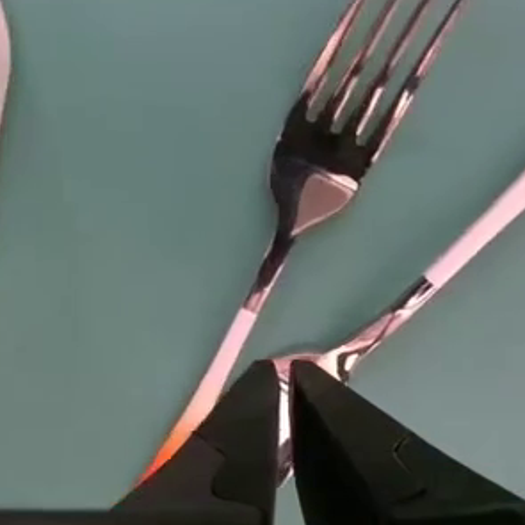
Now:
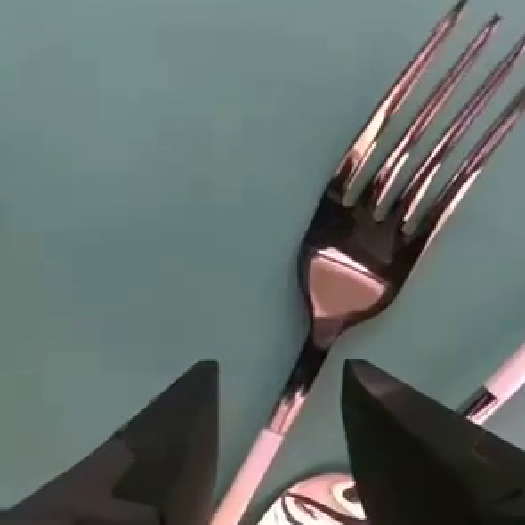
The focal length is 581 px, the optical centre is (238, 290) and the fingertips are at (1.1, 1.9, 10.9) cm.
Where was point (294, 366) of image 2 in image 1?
[267, 254]
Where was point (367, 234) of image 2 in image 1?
[327, 144]
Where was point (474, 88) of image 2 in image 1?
[409, 18]
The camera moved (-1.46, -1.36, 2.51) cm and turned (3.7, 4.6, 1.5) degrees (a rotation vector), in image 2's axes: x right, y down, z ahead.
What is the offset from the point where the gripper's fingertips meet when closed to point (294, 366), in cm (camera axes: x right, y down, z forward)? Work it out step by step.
Same point in image 1: (267, 254)
Lens distortion: small
Corrected for the turn = (267, 254) rotated by (-3.7, -4.6, -1.5) degrees = (220, 291)
Parallax in y = 291 − 366 = -75 px
Pixels from centre = 291 − 290 = 1 px
Depth = (focal length × move down − pixels from centre × move ahead) ÷ parallax = (581 × (-1.36) − 1 × 2.51) ÷ (-75) = (-790.16 − 2.51) ÷ (-75) = -792.67 ÷ (-75) = 10.6 cm
Right of the camera = (x − centre x) × depth ÷ focal length = (294 − 238) × 10.6 ÷ 581 = 1.0 cm
Down from the camera = (y − centre y) × depth ÷ focal length = (366 − 290) × 10.6 ÷ 581 = 1.4 cm
From the fingertips = (right, down, depth) − fingertips = (1.0, 1.4, 10.6) − (1.1, 1.9, 10.9) = (-0.1, -0.5, -0.3) cm
Between the fingers? yes
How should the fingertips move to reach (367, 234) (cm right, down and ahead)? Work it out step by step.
Same point in image 1: (327, 144)
Lens distortion: small
Corrected for the turn = (327, 144) rotated by (-3.7, -4.6, -1.5) degrees = (276, 183)
Parallax in x = 276 − 367 = -91 px
Pixels from centre = 276 − 238 = 38 px
Depth = (focal length × move right − pixels from centre × move ahead) ÷ parallax = (581 × (-1.46) − 38 × 2.51) ÷ (-91) = (-848.26 − 95.38) ÷ (-91) = -943.64 ÷ (-91) = 10.4 cm
Right of the camera = (x − centre x) × depth ÷ focal length = (367 − 238) × 10.4 ÷ 581 = 2.3 cm
Down from the camera = (y − centre y) × depth ÷ focal length = (234 − 290) × 10.4 ÷ 581 = -1.0 cm
From the fingertips = (right, down, depth) − fingertips = (2.3, -1.0, 10.4) − (1.1, 1.9, 10.9) = (1.2, -2.9, -0.5) cm
Between the fingers? no
